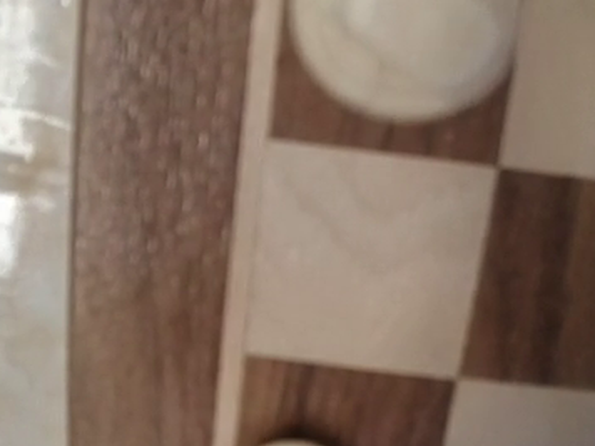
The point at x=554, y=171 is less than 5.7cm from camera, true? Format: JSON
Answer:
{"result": false}
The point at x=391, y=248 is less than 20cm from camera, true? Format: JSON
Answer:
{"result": true}
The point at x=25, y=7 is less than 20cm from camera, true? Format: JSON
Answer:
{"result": true}
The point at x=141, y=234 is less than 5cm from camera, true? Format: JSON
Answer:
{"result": false}
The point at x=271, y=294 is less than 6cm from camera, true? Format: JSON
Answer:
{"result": false}
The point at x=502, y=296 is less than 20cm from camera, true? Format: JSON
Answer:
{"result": true}
